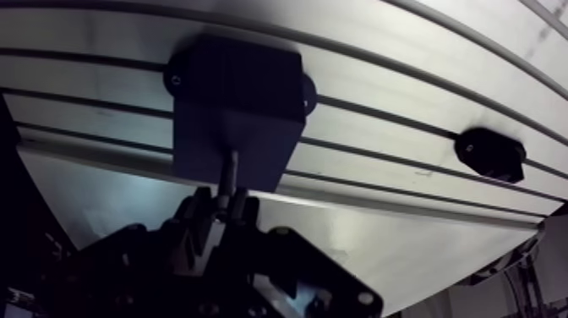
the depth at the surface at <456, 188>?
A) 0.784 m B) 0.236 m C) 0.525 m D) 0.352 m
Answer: D) 0.352 m
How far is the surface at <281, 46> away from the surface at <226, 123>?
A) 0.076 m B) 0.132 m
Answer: A) 0.076 m
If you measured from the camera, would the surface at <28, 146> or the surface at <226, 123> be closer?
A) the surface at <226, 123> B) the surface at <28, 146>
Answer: A) the surface at <226, 123>
